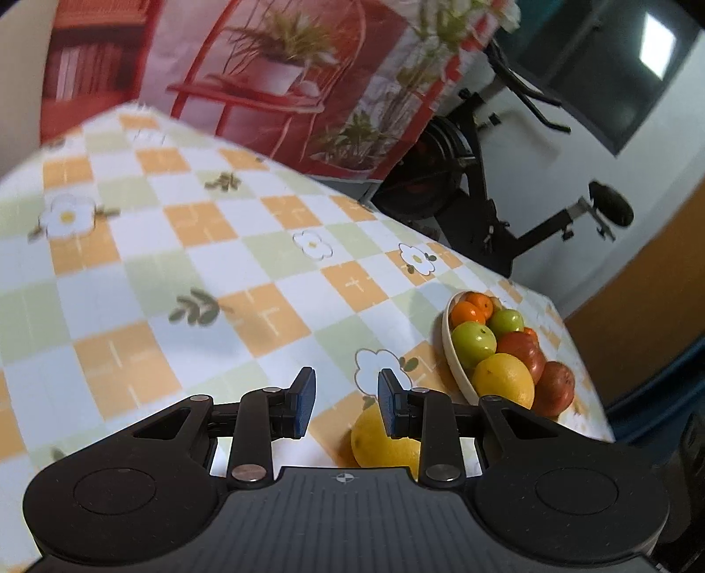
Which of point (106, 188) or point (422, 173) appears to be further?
point (422, 173)

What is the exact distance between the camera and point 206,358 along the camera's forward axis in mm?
195

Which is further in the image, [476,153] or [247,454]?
[476,153]

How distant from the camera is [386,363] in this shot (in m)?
0.270

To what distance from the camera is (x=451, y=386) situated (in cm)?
29.1

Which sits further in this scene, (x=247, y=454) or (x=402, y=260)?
(x=402, y=260)

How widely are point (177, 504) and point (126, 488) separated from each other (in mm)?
13

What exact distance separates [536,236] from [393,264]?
0.954m

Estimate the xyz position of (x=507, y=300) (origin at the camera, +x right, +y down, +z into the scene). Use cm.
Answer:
(26.3, 0.4, 49.0)

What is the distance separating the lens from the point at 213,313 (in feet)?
0.719

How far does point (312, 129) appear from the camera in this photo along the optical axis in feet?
2.841

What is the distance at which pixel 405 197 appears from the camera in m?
1.377

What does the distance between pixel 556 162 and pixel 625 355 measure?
34.85 inches

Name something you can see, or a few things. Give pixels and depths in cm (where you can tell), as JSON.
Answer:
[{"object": "printed backdrop", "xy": [273, 75], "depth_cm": 63.4}, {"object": "exercise bike", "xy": [471, 220], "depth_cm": 122.5}, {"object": "fruit plate", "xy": [451, 354], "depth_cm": 28.4}, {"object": "checked tablecloth", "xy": [185, 273], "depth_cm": 22.6}, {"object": "loose lemon", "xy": [379, 441]}]

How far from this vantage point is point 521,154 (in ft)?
4.023

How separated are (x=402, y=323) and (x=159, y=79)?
643 millimetres

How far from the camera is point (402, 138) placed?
1.122m

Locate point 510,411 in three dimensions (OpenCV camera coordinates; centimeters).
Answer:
(4.7, 3.2, 8.2)
